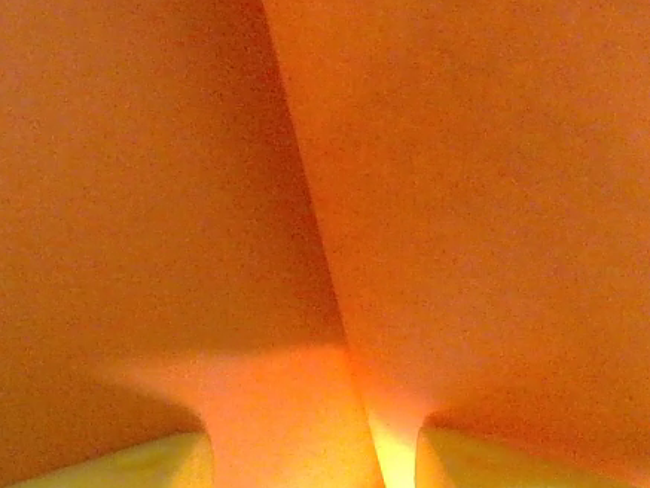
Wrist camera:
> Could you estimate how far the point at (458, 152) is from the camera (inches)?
2.8 inches
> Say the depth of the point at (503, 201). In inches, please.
2.8 inches
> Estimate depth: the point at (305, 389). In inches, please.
3.7 inches
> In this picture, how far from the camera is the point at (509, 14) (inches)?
2.5 inches
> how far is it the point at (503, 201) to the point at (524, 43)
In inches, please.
0.7 inches
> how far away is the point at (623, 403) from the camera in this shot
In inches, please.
3.0 inches
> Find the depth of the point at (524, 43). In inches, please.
2.5 inches
